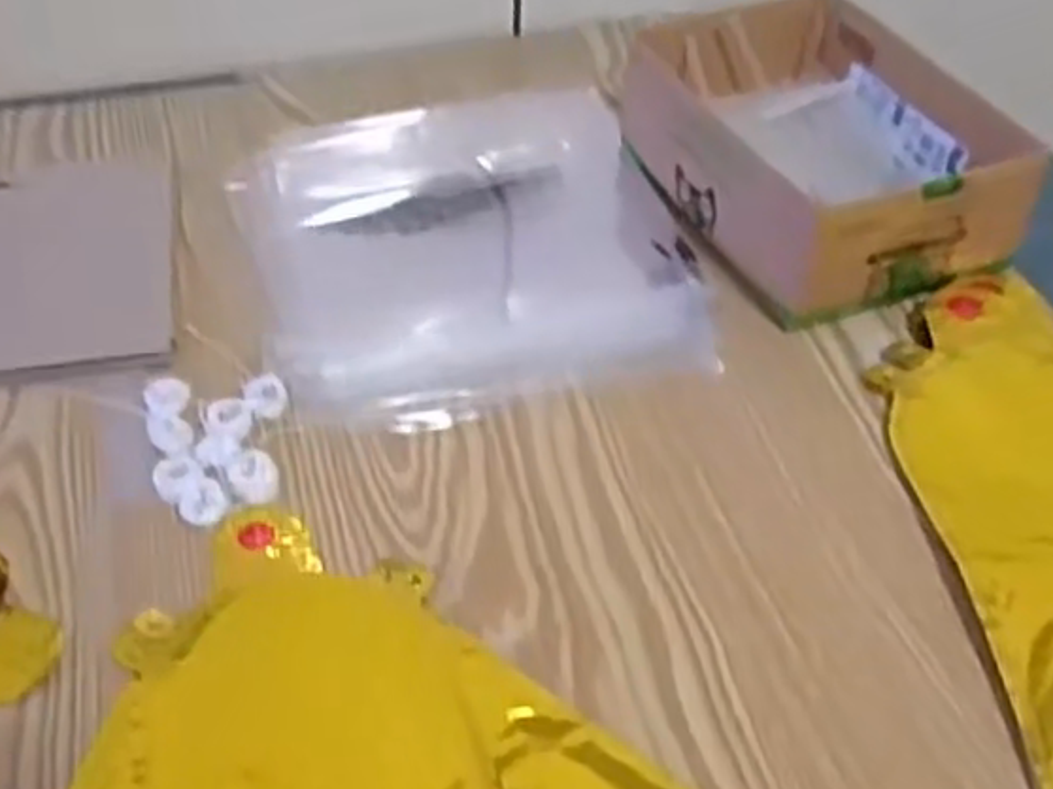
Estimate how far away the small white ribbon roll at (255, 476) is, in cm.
50.6
